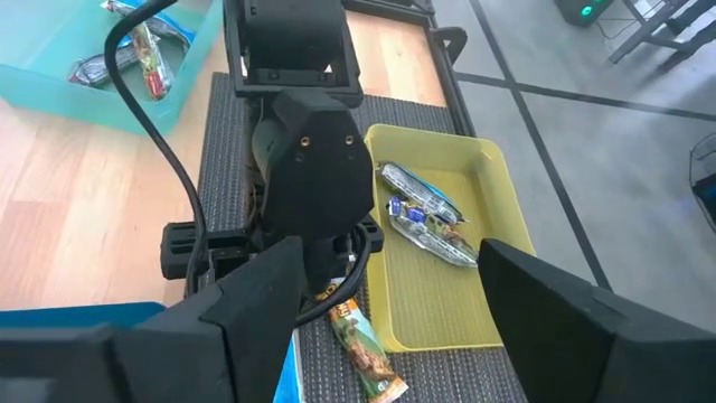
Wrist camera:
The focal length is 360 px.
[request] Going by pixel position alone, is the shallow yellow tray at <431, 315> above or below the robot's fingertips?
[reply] The shallow yellow tray at <431, 315> appears below the robot's fingertips in the photo.
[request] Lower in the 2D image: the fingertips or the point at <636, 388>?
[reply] In the 2D image, the point at <636, 388> appears lower than the fingertips.
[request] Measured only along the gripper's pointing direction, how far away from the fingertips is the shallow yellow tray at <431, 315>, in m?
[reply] 0.235 m in the pointing direction.
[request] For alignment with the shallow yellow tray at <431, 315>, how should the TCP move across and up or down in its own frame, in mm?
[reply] The gripper should go 71 mm right and 207 mm down.
